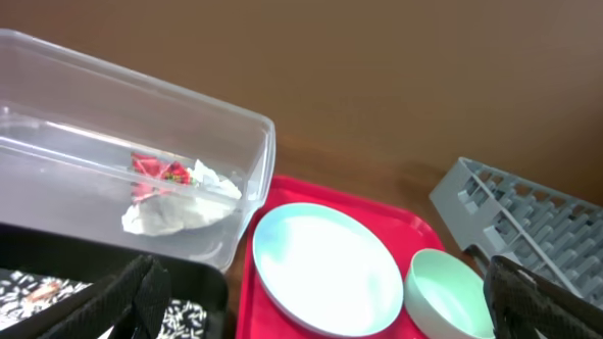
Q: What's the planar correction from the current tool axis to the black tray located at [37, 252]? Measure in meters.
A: left by 0.226, down by 0.108
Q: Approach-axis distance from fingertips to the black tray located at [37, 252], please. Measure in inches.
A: 4.9
